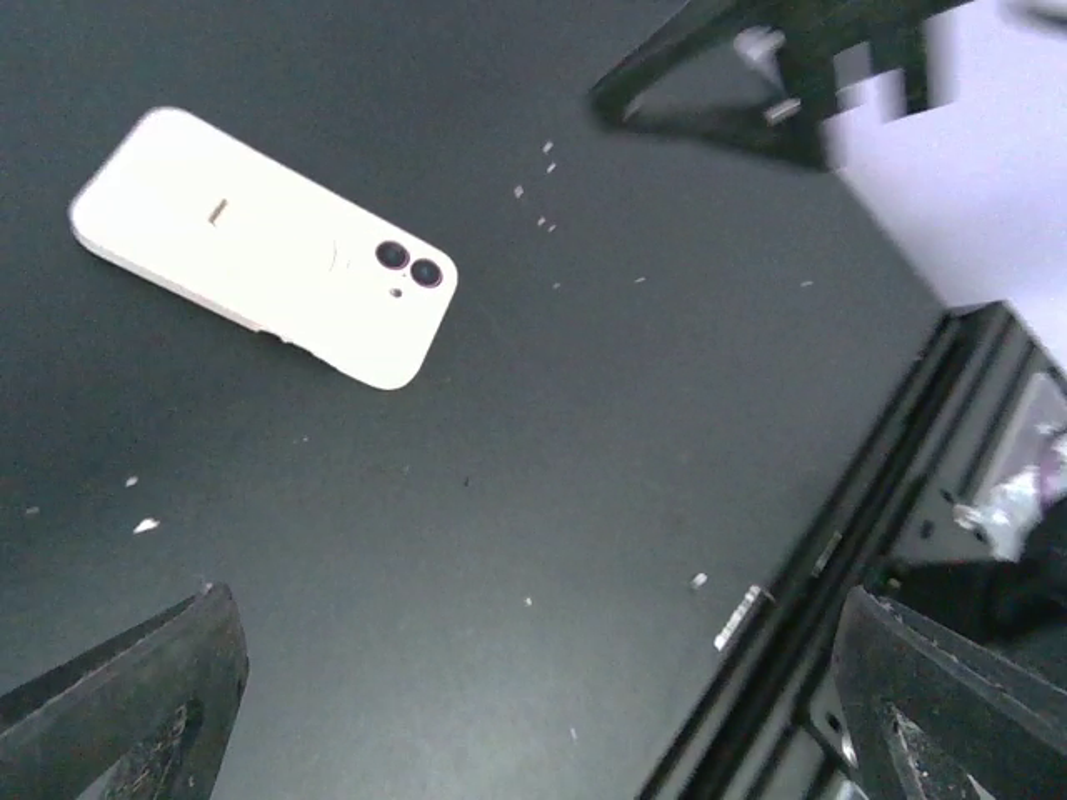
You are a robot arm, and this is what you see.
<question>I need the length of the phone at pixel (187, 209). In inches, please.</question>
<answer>6.0 inches.</answer>
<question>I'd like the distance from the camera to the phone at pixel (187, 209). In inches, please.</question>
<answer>10.8 inches.</answer>
